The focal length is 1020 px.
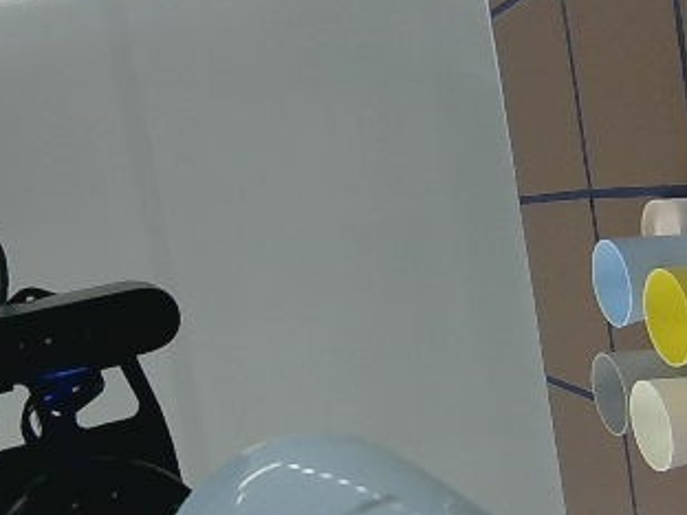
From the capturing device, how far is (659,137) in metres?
0.969

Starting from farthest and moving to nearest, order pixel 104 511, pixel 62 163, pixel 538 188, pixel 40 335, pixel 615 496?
pixel 62 163
pixel 538 188
pixel 615 496
pixel 40 335
pixel 104 511

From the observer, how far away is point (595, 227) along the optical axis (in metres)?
1.144

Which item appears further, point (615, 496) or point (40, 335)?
point (615, 496)

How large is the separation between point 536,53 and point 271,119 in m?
1.138

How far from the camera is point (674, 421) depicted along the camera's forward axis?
837 millimetres

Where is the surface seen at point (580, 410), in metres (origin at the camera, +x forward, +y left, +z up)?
(1.281, -0.290, -0.189)

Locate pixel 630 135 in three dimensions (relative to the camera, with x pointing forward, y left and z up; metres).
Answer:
(1.024, -0.275, 0.116)

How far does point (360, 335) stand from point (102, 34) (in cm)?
88.6

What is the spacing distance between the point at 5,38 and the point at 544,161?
55.88 inches

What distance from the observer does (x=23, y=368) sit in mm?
313

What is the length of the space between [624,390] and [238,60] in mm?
1500

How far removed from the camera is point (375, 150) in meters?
2.330

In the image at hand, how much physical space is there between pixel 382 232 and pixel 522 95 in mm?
1075

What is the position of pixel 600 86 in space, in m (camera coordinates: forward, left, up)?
(1.073, -0.256, 0.171)

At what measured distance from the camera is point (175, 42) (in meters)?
2.259

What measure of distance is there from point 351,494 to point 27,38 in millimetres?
2219

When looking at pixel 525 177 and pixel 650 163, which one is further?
pixel 525 177

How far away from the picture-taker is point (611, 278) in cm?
93.0

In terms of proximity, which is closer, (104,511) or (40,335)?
(104,511)

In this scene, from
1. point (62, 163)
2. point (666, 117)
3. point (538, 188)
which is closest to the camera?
point (666, 117)

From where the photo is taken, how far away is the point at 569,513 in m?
1.380

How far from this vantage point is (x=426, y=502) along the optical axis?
17.9 centimetres
